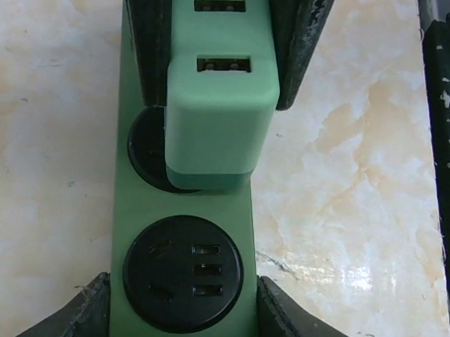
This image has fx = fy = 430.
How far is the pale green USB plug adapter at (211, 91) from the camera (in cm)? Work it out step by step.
Actual size: about 2.5 cm
Opposite edges: (167, 91), (278, 91)
Apparent size = 278 - 167 = 111 px
Depth = focal length * actual size / apparent size = 430 * 2.5 / 111 = 9.7 cm
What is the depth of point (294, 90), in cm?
10.7
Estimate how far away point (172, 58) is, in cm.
9.9
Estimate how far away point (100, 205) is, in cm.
17.8
